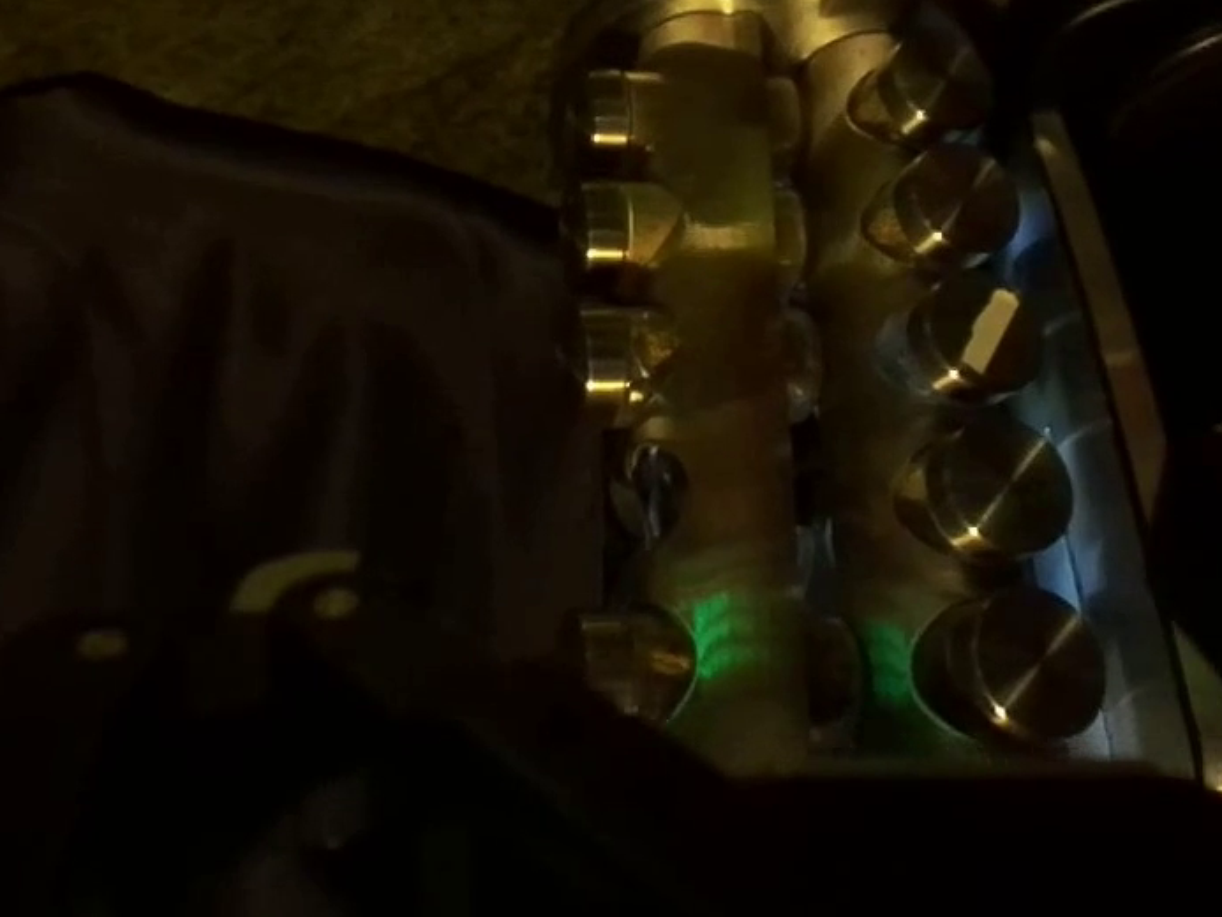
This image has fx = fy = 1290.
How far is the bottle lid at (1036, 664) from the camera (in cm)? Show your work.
Actual span: about 5.2 cm
Endpoints: (924, 701), (1097, 644)
Span in pixels = sqrt((1097 - 924)^2 + (701 - 644)^2) = 182 px
Depth = focal length * actual span / span in pixels = 1290 * 5.2 / 182 = 36.9 cm
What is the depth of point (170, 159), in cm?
62.0
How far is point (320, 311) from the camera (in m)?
0.677
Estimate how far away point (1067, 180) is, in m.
0.511
